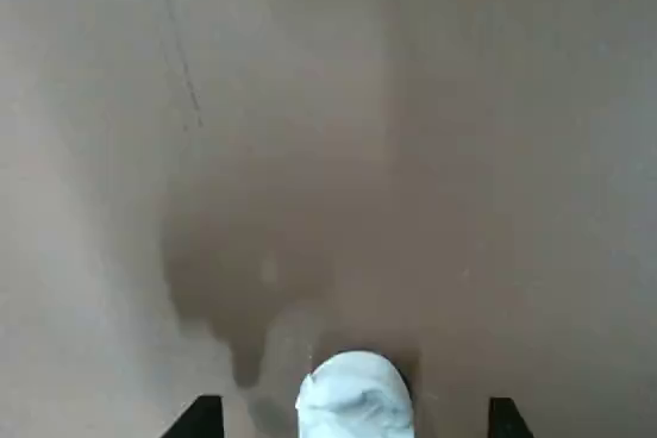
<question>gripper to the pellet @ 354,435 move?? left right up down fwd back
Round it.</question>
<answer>0cm to the left; 1cm down; 1cm back.</answer>
